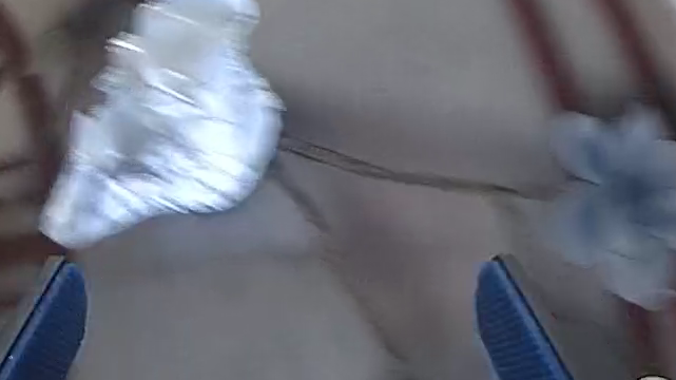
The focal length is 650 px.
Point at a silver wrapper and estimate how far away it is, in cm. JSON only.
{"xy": [184, 127], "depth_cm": 18.9}
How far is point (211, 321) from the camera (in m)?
0.205
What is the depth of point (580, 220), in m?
0.189
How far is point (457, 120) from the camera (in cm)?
21.6
